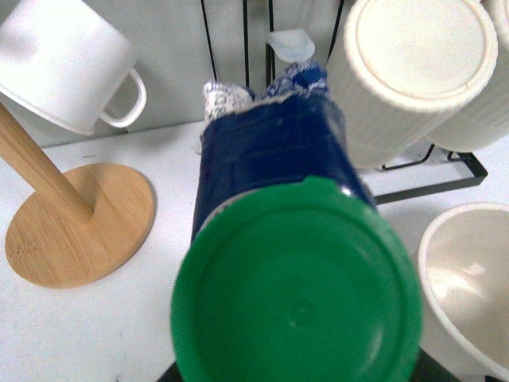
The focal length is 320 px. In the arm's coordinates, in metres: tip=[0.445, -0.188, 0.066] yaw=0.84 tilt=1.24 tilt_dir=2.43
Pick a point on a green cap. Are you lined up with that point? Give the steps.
Green cap: at (297, 286)
Spot straight below the gripper: (274, 370)
Offset right in the image: about 0.001 m
Offset up in the image: about -0.025 m (measured parallel to the ground, though from here the point appears above the landing spot)
Image right, in the arm's axes = (cos(yaw), sin(yaw)) = (cos(0.84), sin(0.84)) = (0.667, 0.745)
Image up, in the arm's axes = (-sin(yaw), cos(yaw)) = (-0.745, 0.667)
Move = offset right * image right + offset up * image up = 0.001 * (0.667, 0.745) + (-0.025) * (-0.745, 0.667) = (0.019, -0.016) m
Goal = tip + move = (0.445, -0.188) + (0.019, -0.016) = (0.464, -0.204) m
Length of the move = sqrt(0.019^2 + (-0.016)^2) = 0.025 m
Lined up (within 0.02 m)? 0.025 >= 0.02, so no
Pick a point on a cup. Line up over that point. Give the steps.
Cup: at (66, 61)
Spot straight below the gripper: (274, 370)
Offset right in the image: about -0.115 m
Offset up in the image: about 0.120 m
Image right, in the arm's axes = (cos(yaw), sin(yaw)) = (cos(0.84), sin(0.84)) = (0.667, 0.745)
Image up, in the arm's axes = (-sin(yaw), cos(yaw)) = (-0.745, 0.667)
Move = offset right * image right + offset up * image up = -0.115 * (0.667, 0.745) + 0.120 * (-0.745, 0.667) = (-0.166, -0.006) m
Goal = tip + move = (0.445, -0.188) + (-0.166, -0.006) = (0.279, -0.194) m
Length of the move = sqrt((-0.166)^2 + (-0.006)^2) = 0.166 m
Lined up to begin with (within 0.02 m)? 0.166 >= 0.02, so no
